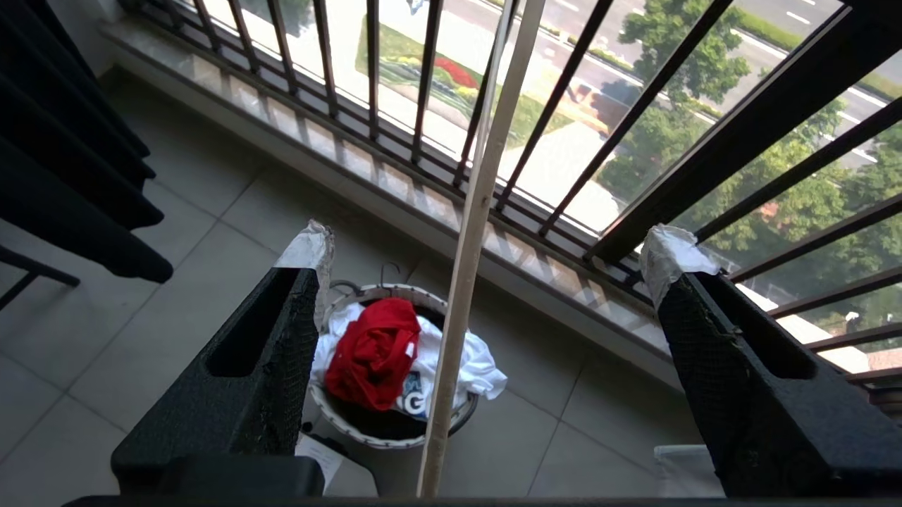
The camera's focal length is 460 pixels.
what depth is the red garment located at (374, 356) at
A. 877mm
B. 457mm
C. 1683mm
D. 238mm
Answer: A
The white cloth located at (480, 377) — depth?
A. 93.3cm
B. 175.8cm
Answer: A
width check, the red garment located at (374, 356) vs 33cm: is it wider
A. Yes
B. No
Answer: B
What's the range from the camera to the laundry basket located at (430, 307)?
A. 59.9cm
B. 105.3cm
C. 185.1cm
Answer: B
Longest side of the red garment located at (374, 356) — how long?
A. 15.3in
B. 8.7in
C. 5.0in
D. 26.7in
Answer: B
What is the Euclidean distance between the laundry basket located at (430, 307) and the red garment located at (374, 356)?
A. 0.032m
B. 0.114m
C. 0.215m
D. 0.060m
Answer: C
